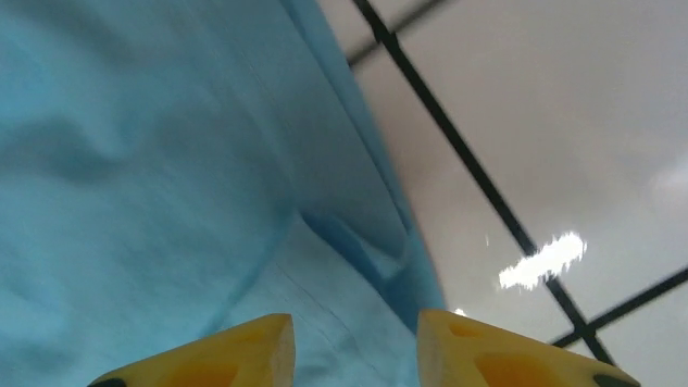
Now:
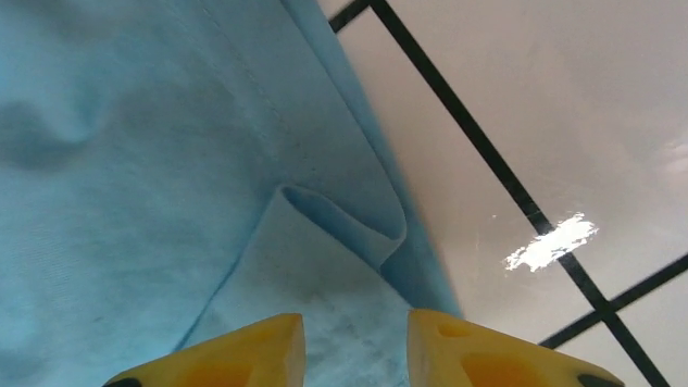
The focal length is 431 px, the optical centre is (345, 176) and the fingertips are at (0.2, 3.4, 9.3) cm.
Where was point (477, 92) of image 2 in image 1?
[477, 126]
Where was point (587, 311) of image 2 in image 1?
[567, 330]
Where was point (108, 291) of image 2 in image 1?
[135, 295]
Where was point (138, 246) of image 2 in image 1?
[166, 254]
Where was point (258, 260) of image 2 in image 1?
[273, 273]
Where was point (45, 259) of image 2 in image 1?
[79, 261]
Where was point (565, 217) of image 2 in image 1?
[553, 243]
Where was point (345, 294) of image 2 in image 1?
[349, 308]
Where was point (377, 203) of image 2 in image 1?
[382, 224]
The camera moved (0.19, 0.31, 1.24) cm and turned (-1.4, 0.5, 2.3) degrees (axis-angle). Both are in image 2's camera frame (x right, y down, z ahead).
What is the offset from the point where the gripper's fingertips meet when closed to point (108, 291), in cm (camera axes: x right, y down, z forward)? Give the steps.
Same point in image 1: (135, 295)
Lens distortion: small
With the camera's turn undone = (135, 295) rotated by (1.4, -0.5, -2.3) degrees = (136, 293)
Shift in x = 136 - 108 = 28 px
Pixels from centre = 136 - 345 = -209 px
Depth = (focal length * move right - pixels from centre * move ahead) / shift = (431 * 0.19 - (-209) * 1.24) / 28 = (81.89 - (-259.16)) / 28 = 341.05 / 28 = 12.2 cm
Right of the camera = (x - centre x) * depth / focal length = (108 - 345) * 12.2 / 431 = -6.7 cm
Down from the camera = (y - centre y) * depth / focal length = (291 - 176) * 12.2 / 431 = 3.3 cm
From the fingertips = (right, down, depth) - fingertips = (-6.7, 3.3, 12.2) - (0.2, 3.4, 9.3) = (-6.9, -0.1, 2.9) cm
If I closed now, would that point be between the fingertips? no
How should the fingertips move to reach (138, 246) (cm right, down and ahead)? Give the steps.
Same point in image 1: (166, 254)
Lens distortion: small
With the camera's turn undone = (166, 254) rotated by (1.4, -0.5, -2.3) degrees = (165, 251)
Shift in x = 165 - 138 = 27 px
Pixels from centre = 165 - 345 = -180 px
Depth = (focal length * move right - pixels from centre * move ahead) / shift = (431 * 0.19 - (-180) * 1.24) / 27 = (81.89 - (-223.2)) / 27 = 305.09 / 27 = 11.3 cm
Right of the camera = (x - centre x) * depth / focal length = (138 - 345) * 11.3 / 431 = -5.4 cm
Down from the camera = (y - centre y) * depth / focal length = (246 - 176) * 11.3 / 431 = 1.8 cm
From the fingertips = (right, down, depth) - fingertips = (-5.4, 1.8, 11.3) - (0.2, 3.4, 9.3) = (-5.6, -1.6, 2.0) cm
If I closed now, would that point be between the fingertips? no
